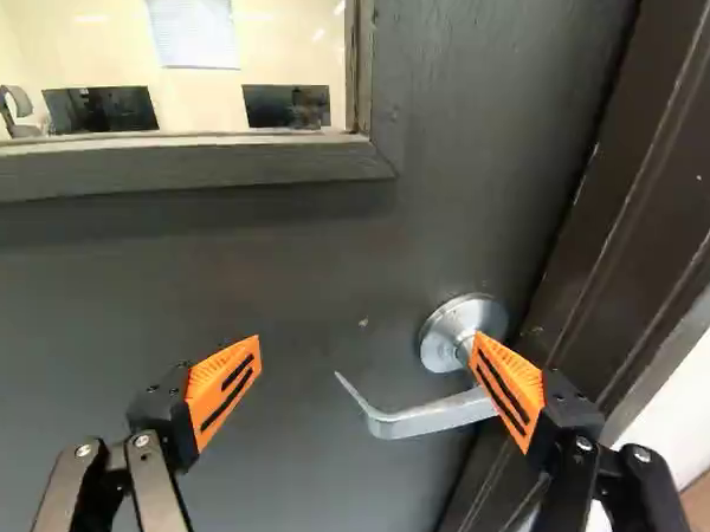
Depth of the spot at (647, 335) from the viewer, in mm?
168 mm
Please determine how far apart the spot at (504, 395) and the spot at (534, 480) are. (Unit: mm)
242 mm
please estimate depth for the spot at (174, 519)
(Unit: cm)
7.8 cm
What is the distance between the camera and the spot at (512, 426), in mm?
131 mm
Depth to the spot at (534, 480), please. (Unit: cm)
28.0 cm
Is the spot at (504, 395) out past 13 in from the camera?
No
